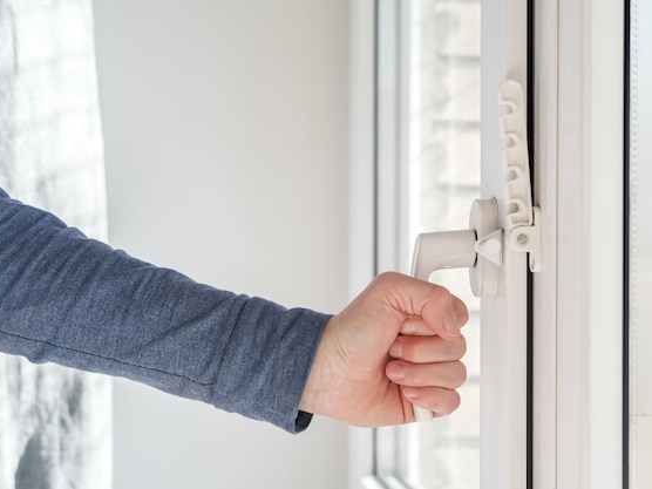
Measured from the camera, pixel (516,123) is 76.9 cm away.
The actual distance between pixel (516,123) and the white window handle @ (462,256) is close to 10.0 cm.
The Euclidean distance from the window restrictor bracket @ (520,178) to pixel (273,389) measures 21.0 cm.
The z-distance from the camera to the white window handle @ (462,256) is 81.3 cm.
